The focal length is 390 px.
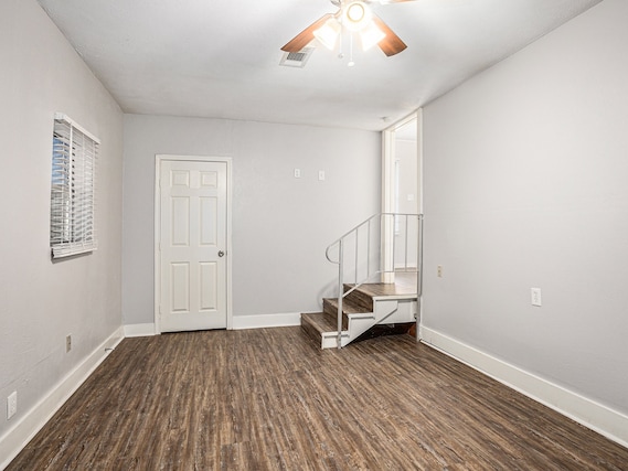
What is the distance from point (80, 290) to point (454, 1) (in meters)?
3.37

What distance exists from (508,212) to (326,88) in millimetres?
1984

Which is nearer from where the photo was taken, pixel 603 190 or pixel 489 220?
pixel 603 190

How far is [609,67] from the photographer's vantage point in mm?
2317

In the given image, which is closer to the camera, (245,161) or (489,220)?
(489,220)

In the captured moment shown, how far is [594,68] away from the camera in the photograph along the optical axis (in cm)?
241

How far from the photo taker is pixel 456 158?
3.73m

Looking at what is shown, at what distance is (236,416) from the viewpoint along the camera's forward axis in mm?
2542

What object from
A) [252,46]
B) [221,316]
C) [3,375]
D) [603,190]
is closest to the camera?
[3,375]

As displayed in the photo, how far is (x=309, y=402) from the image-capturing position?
9.06ft

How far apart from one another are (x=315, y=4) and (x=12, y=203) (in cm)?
204

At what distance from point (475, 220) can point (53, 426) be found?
11.5 ft

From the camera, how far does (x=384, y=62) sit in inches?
123

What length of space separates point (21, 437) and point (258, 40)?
9.38 ft

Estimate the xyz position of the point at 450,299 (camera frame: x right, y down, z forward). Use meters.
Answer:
(1.35, 0.63, 3.81)

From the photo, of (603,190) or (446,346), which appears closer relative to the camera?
(603,190)

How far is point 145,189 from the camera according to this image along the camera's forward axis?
14.9ft

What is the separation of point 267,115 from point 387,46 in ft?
8.35

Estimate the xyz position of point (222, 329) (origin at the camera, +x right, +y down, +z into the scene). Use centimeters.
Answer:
(-112, 115, 476)

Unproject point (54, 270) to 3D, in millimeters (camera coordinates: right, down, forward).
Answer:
(-1753, 239, 2619)

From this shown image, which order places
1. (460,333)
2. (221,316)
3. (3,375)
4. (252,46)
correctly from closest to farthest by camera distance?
(3,375), (252,46), (460,333), (221,316)

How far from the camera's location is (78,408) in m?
2.63

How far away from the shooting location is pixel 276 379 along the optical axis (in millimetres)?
3171
